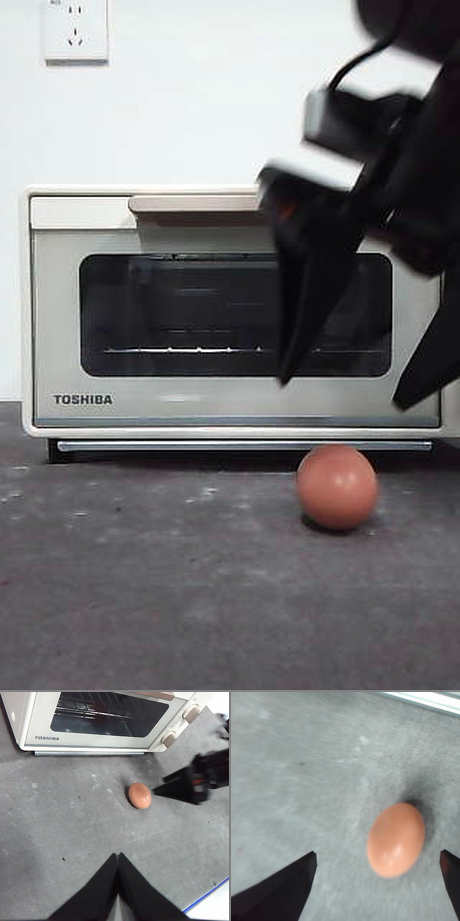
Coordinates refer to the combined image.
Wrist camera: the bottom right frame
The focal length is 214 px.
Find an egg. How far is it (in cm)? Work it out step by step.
Location: (396, 840)
Opposite edges: (378, 875), (413, 805)
Span in pixels = √((413 - 378)² + (875 - 805)²) = 78 px
Physical span ≈ 6.0 cm
Distance from the camera = focal length × physical span / span in pixels = 214 × 6.0 / 78 = 16.5 cm
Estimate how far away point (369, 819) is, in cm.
20.1
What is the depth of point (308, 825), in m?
0.21
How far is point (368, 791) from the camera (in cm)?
20.5
